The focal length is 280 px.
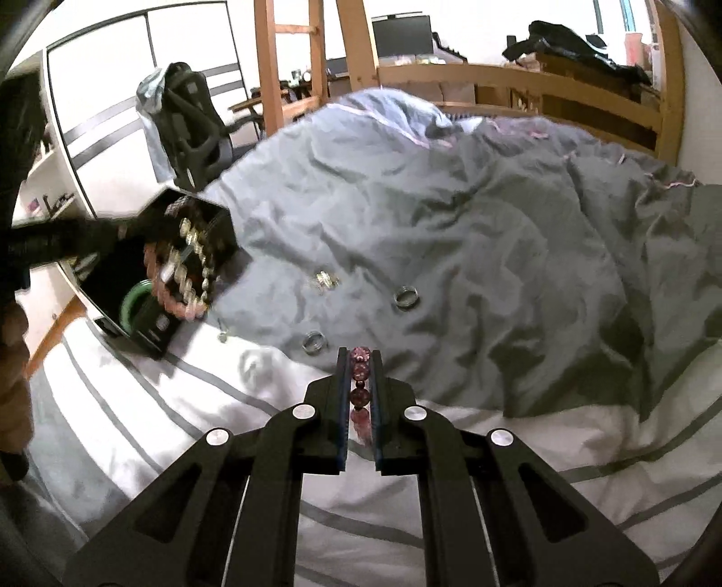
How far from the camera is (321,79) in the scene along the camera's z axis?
71.8 centimetres

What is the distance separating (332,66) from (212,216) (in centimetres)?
186.5

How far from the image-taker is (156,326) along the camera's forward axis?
213 mm

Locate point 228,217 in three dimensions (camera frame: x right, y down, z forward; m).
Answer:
(-0.146, -0.081, 0.275)

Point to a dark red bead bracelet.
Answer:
(361,393)

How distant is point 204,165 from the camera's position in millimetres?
1161

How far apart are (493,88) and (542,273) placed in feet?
5.963

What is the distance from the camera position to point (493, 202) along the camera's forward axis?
28.1 centimetres

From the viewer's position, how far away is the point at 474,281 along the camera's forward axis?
21.6cm

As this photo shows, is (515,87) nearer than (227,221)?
No

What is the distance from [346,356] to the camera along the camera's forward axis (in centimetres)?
11.3

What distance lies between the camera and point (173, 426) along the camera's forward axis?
16.9 cm

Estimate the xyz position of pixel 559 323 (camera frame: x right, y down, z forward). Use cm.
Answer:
(14.7, 2.3, 16.9)

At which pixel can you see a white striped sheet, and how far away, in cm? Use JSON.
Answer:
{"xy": [178, 433], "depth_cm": 16.5}

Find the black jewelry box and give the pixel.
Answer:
(113, 284)

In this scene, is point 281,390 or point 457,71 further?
point 457,71

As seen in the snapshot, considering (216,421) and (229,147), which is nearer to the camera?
(216,421)

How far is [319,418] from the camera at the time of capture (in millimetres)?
78

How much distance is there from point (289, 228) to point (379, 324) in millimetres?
161

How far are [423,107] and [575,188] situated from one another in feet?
1.290
